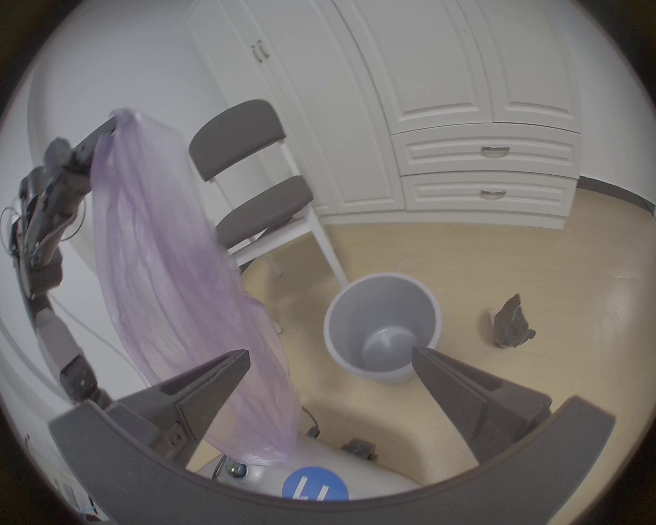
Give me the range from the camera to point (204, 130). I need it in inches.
about 19 in

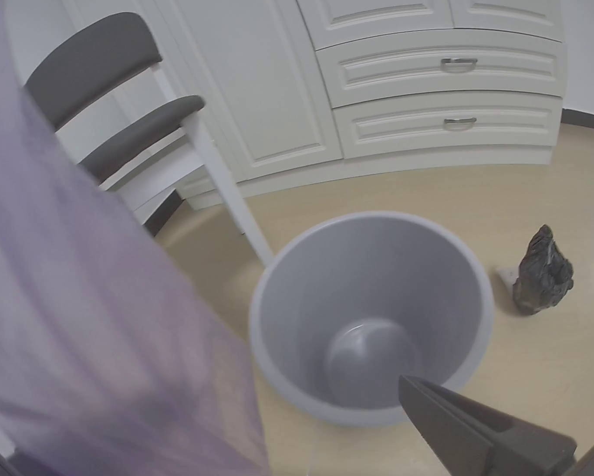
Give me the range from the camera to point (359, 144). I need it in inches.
about 29 in

